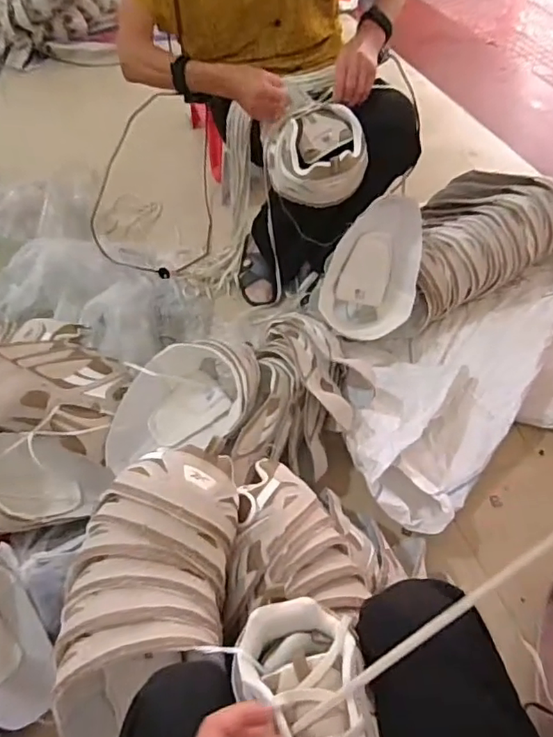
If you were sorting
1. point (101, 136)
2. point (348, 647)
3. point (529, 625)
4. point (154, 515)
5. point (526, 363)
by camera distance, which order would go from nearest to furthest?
point (348, 647) < point (154, 515) < point (529, 625) < point (526, 363) < point (101, 136)

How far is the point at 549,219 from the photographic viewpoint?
1055 mm

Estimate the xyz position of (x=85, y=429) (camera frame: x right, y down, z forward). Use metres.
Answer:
(-0.316, 0.103, 0.925)

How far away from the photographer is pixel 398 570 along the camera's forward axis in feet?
2.424

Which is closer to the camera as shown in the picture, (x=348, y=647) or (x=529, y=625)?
(x=348, y=647)

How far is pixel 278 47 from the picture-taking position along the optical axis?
1.103m

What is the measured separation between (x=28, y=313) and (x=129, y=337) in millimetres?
213

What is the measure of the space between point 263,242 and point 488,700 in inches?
39.46

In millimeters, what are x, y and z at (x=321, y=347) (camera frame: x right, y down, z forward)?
(81, -35, 970)

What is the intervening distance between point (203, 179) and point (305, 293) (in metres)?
0.618

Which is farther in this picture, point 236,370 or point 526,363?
point 526,363

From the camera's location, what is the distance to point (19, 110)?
2.179m

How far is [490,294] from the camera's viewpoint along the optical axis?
1.102 metres

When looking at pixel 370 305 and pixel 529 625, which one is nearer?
pixel 529 625

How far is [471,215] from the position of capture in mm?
1059

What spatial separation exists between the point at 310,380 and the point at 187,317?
44.0cm

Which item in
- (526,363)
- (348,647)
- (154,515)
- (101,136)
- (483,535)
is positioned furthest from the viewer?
(101,136)

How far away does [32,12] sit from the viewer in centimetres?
208.8

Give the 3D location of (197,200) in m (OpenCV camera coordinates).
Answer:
(-0.219, -0.465, 1.561)

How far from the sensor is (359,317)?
113.9 cm

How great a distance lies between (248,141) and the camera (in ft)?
3.728

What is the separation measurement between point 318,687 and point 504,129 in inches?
76.88

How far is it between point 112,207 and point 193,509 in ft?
3.865
